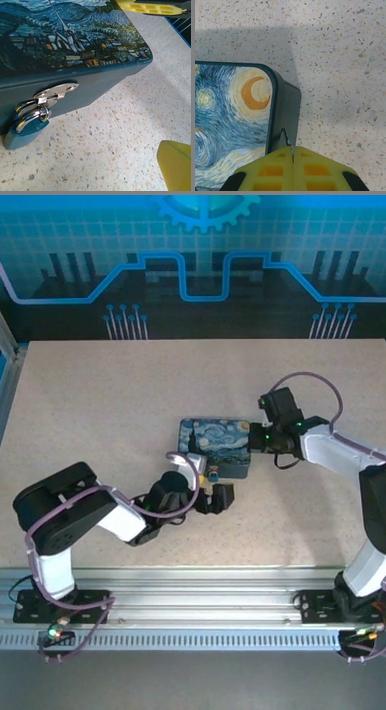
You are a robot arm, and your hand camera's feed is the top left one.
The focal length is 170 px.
| the metal hasp at column 57, row 92 lateral displacement from the jaws | Left 7 mm |
| TCP move to the padlock at column 24, row 130 (L/R, U/D, F/B) | Left 27 mm, up 7 mm, forward 6 mm |
| the metal hasp at column 57, row 92 distance from viewpoint | 76 mm |
| wrist frame vert delta from the gripper axis to the metal hasp at column 57, row 92 | Up 36 mm |
